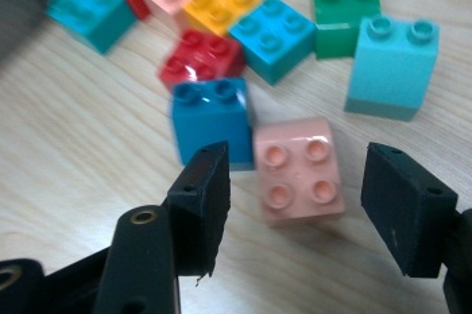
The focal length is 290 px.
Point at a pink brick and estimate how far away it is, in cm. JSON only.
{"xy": [294, 152], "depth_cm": 11.5}
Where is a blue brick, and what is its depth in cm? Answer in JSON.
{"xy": [273, 33], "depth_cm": 13.9}
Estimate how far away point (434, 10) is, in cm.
15.9
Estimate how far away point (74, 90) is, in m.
0.17
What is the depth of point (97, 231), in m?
0.14
